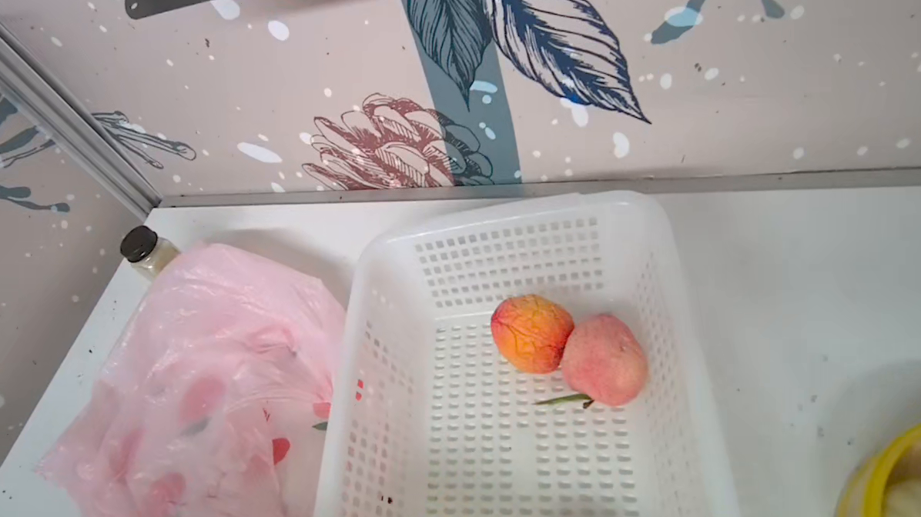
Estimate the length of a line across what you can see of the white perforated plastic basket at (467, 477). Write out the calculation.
True size: about 26.5 cm
Opposite edges: (322, 470), (729, 467)
Size in pixels = sqrt((729 - 322)^2 + (470 - 467)^2) = 407 px
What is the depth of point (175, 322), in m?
0.614
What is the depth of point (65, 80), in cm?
71.8
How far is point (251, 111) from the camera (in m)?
0.678
